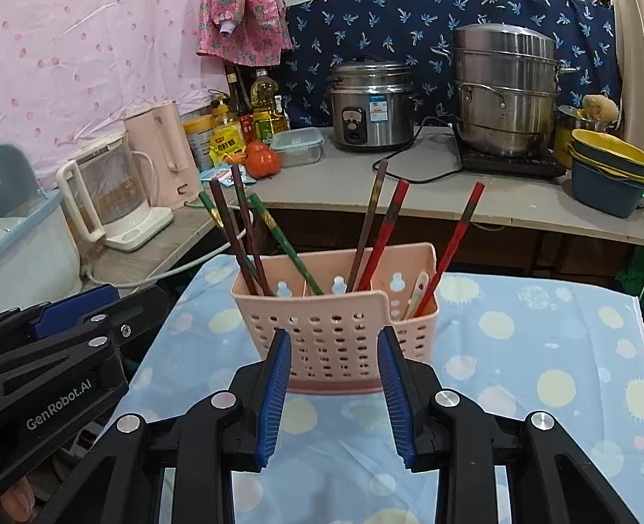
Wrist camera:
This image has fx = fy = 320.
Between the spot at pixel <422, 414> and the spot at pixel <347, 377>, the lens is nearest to the spot at pixel <422, 414>.
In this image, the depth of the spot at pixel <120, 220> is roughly 557 mm.
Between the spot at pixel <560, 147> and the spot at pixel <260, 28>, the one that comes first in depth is the spot at pixel <560, 147>.
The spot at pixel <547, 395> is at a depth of 272 mm.
